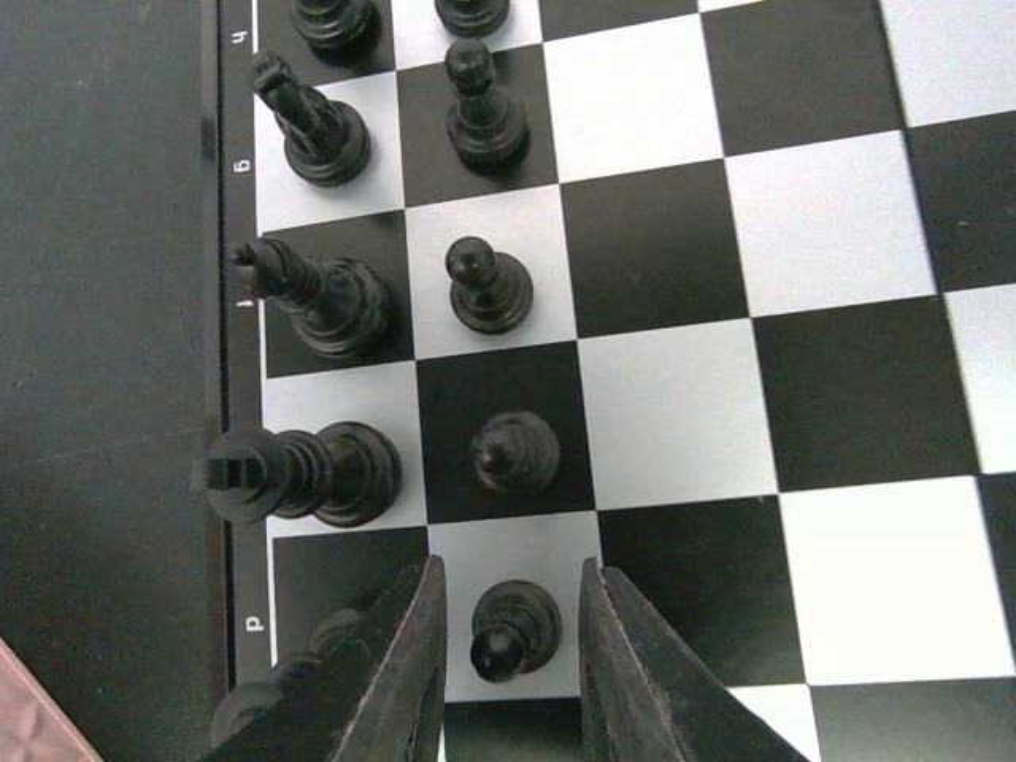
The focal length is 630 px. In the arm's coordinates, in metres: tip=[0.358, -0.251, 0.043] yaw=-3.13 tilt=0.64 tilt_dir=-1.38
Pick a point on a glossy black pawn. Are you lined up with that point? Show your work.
Glossy black pawn: pixel (511, 631)
Where the gripper would land if it went straight down: (527, 586)
Offset right in the picture ≈ 0.003 m
Offset up in the picture ≈ 0.001 m
Picture right, in the arm's axes = (cos(yaw), sin(yaw)) = (cos(-3.13), sin(-3.13)) = (-1.000, -0.012)
Picture up, in the arm's axes = (-sin(yaw), cos(yaw)) = (0.012, -1.000)
Move = offset right × picture right + offset up × picture up = 0.003 × (-1.000, -0.012) + 0.001 × (0.012, -1.000) = (-0.003, -0.001) m
Target = tip + move = (0.358, -0.251) + (-0.003, -0.001) = (0.355, -0.252) m
Length of the move = √((-0.003)² + (-0.001)²) = 0.003 m
Lined up (within 0.02 m)? 0.003 < 0.02, so yes
